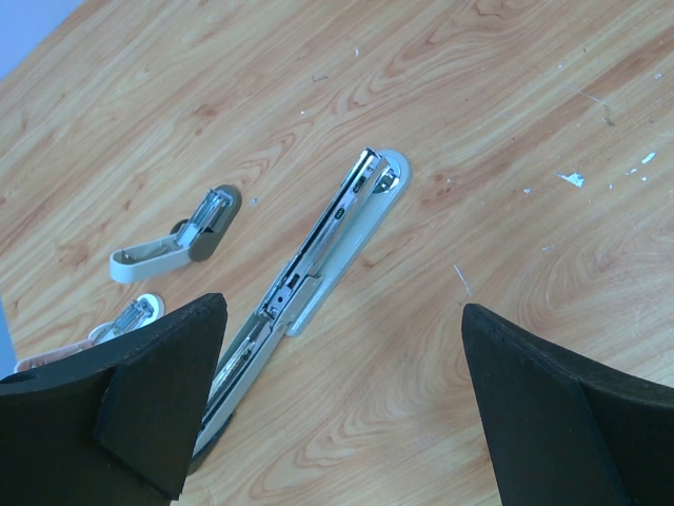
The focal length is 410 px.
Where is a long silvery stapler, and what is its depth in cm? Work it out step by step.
Pixel: (377, 179)
Endpoints: (267, 293), (309, 322)
Span in pixels = √((309 - 267)² + (322 - 293)²) = 51 px
Physical span ≈ 3.7 cm
Depth = focal length · physical span / span in pixels = 410 · 3.7 / 51 = 29.7 cm
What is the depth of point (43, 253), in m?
0.407
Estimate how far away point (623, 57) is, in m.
0.263
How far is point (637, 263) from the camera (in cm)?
23.9
